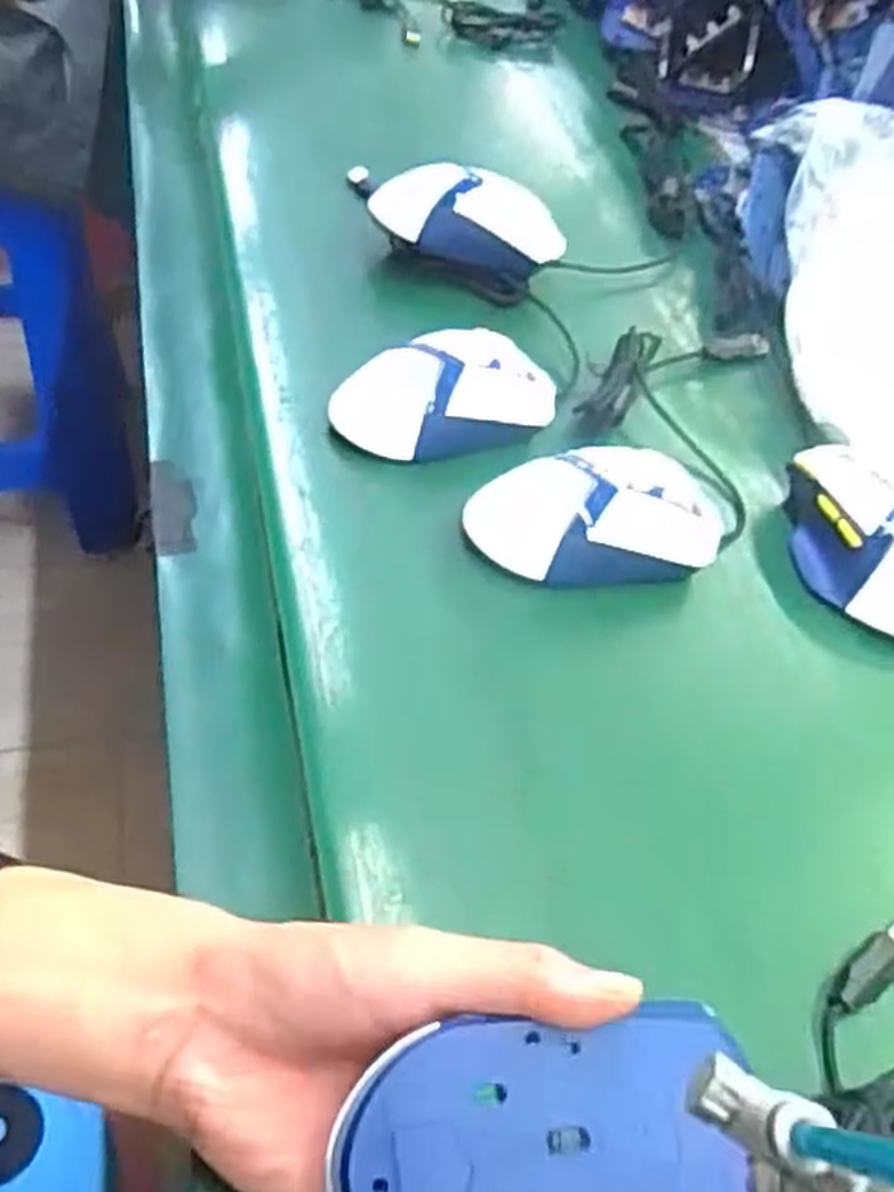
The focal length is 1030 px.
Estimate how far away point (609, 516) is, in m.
0.483
